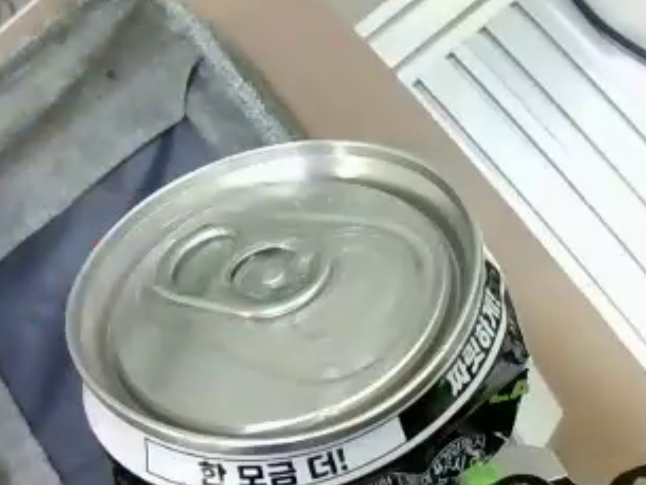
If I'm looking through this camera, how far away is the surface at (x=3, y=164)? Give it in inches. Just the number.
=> 13.8
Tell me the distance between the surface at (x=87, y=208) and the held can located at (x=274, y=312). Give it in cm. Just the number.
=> 30.2
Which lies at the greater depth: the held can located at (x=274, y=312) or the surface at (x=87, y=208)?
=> surface at (x=87, y=208)
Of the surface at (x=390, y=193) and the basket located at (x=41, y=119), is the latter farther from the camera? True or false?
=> true
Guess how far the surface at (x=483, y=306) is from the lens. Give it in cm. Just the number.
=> 10.3
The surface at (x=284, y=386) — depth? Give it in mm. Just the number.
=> 96
